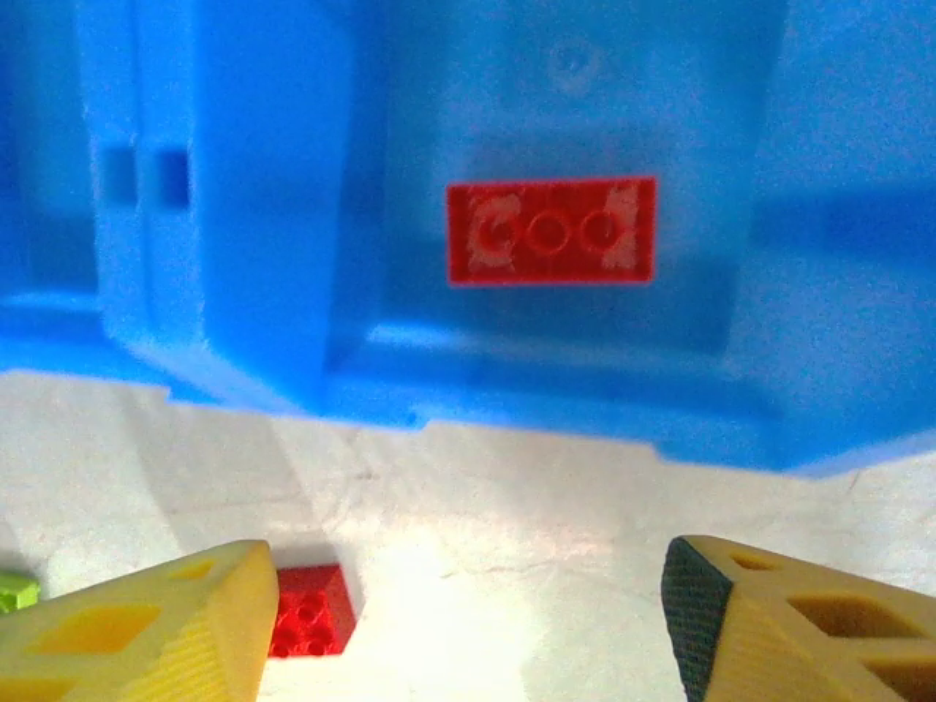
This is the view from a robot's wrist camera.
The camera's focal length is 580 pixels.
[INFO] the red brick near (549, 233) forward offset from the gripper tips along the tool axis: 11.1 cm.
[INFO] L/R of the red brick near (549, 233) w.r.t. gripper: Right.
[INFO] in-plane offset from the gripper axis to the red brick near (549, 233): 2.6 cm right, then 2.7 cm up.
